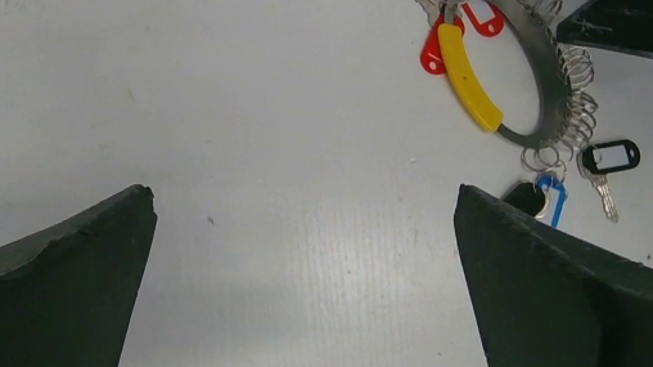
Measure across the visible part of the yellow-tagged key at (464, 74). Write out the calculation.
Physical size ≈ 8.2 cm
Edge pixels: (440, 25), (493, 131)
Size in pixels = √((493 − 440)² + (131 − 25)²) = 119 px
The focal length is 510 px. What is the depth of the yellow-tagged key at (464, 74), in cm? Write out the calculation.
Depth = focal length × physical size ÷ size in pixels = 510 × 8.2 ÷ 119 = 35.1 cm
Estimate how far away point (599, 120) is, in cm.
36.9
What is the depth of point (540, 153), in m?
0.353
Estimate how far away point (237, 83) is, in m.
0.321
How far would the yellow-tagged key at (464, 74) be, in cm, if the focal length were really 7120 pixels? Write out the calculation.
Depth = focal length × physical size ÷ size in pixels = 7120 × 8.2 ÷ 119 = 490.6 cm
